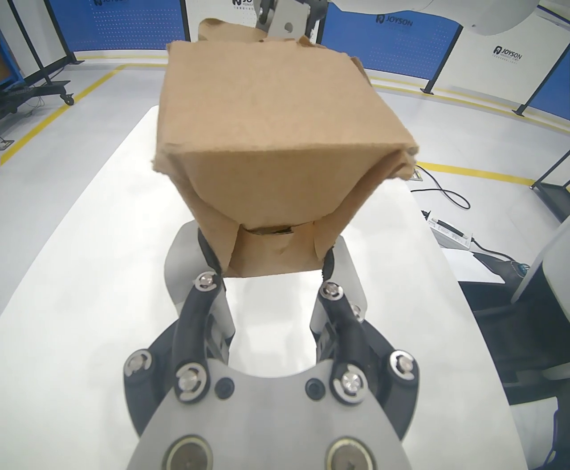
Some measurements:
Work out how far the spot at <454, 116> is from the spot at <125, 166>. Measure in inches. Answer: Around 122.9 inches
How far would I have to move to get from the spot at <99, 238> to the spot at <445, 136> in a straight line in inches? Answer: Around 102.5 inches
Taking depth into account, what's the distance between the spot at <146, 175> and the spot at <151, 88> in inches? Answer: Around 89.5 inches
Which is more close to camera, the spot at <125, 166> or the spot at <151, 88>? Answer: The spot at <125, 166>
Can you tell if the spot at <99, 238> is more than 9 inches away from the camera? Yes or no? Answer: Yes
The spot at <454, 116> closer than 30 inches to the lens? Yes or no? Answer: No
